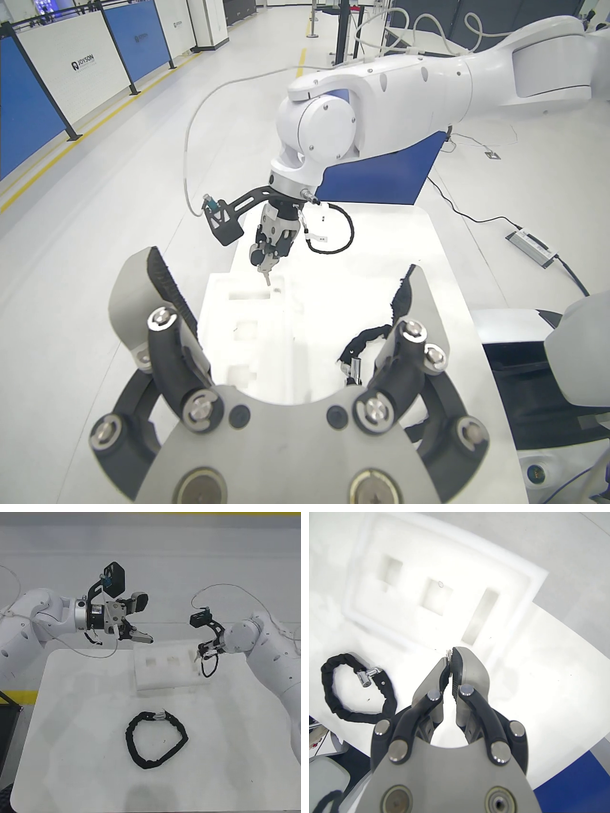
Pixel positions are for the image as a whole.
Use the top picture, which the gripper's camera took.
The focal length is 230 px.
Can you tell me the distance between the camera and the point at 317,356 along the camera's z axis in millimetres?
477

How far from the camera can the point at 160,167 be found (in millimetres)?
2040

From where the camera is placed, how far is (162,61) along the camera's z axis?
12.650 feet

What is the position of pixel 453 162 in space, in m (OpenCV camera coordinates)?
(1.489, -0.867, 2.041)

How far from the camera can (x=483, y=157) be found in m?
2.082

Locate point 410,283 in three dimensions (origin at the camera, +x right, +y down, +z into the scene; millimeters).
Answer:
(54, 13, 104)

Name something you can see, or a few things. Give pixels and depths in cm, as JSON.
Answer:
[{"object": "small metal key", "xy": [266, 278], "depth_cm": 45.8}]

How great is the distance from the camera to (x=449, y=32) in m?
2.708

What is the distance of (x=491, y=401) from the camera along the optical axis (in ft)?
1.334

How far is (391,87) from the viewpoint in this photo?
0.250 metres

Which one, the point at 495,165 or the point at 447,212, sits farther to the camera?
the point at 495,165

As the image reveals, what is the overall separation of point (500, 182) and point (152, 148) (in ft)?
10.753

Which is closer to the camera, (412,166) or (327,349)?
(327,349)

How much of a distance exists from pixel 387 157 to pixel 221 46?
6447 millimetres

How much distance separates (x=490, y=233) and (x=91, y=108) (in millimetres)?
4458

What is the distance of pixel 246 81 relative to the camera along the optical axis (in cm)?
340.0

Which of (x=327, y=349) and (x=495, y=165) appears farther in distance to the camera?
(x=495, y=165)

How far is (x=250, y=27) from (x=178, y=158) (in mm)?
6672
